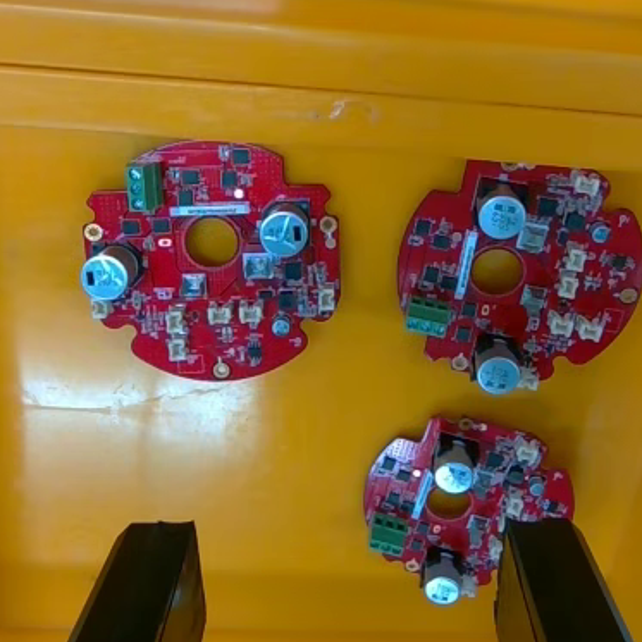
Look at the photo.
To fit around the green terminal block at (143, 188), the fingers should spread eleven millimetres.
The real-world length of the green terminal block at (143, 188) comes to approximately seventeen millimetres.
